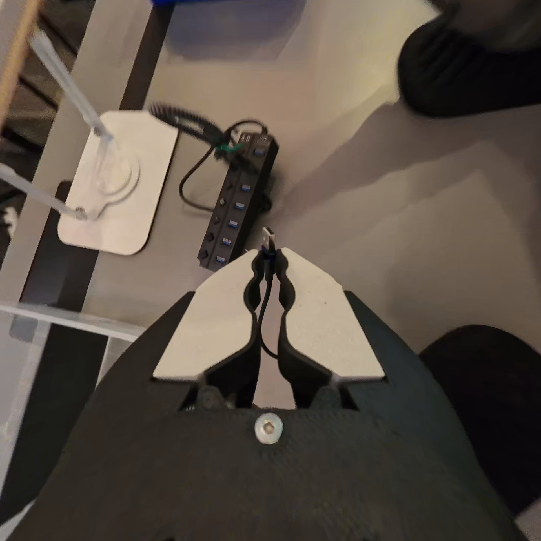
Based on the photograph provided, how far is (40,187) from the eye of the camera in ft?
1.27

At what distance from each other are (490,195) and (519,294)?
106 mm

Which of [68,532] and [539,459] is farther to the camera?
[539,459]

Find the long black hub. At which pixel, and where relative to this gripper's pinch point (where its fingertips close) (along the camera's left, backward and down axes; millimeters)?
(238, 202), offset (38, -124, -70)

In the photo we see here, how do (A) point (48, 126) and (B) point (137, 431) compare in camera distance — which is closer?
(B) point (137, 431)

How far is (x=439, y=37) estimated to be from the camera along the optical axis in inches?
10.37

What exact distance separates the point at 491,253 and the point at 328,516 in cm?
29.8

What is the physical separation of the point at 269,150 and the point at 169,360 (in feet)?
0.84

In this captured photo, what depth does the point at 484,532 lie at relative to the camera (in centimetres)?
3.7

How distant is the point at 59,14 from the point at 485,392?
123.36 inches

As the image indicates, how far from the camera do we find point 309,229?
278 mm

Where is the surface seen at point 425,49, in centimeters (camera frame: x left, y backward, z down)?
(-18.3, -26.7, -26.0)

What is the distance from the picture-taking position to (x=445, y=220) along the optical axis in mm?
248

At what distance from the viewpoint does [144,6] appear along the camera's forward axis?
409 mm

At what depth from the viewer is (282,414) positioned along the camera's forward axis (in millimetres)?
51

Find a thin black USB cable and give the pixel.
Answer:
(268, 238)

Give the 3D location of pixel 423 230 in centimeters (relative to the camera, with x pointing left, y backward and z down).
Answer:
(-16.9, -25.1, -4.4)

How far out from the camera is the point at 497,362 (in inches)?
7.94

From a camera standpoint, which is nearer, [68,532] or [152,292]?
[68,532]
